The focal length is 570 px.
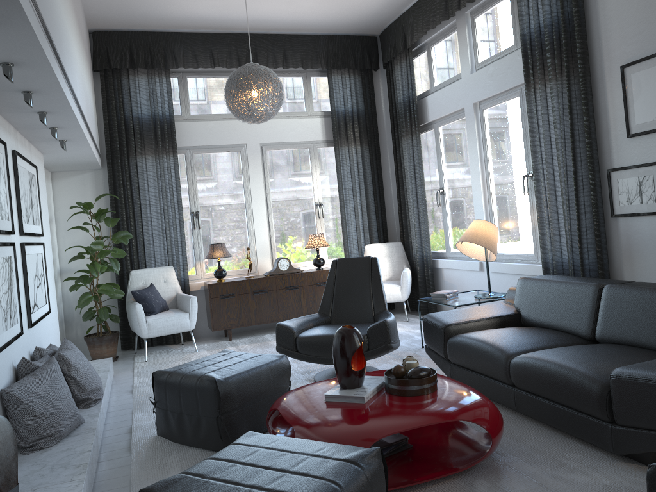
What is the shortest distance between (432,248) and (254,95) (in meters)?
2.79

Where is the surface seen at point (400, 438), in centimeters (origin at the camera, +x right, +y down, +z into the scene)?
(34, 100, 264)

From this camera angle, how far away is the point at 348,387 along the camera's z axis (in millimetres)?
2578

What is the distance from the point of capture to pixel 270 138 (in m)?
6.49

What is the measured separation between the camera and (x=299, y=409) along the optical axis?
8.24 feet

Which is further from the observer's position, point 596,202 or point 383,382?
point 596,202

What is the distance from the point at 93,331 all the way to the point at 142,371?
1.32 m

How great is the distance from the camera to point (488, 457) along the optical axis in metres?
2.33

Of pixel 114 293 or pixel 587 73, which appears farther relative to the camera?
pixel 114 293

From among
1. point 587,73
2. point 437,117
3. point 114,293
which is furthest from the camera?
point 437,117

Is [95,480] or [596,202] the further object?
[596,202]

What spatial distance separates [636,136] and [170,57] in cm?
451

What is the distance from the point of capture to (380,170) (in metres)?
6.80

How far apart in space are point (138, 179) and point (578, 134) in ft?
13.9

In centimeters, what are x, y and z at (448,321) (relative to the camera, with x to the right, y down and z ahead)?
(76, 62, 359)

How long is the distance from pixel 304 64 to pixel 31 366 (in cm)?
453

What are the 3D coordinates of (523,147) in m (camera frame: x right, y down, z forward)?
(1.63, -0.64, 4.74)

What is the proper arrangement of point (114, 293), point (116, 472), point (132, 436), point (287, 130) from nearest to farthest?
point (116, 472) < point (132, 436) < point (114, 293) < point (287, 130)

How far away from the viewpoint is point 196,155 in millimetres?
6237

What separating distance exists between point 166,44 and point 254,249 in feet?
7.83

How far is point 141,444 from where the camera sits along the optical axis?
303 cm

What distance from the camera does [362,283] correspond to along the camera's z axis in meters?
4.32

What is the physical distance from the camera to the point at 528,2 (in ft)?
14.1
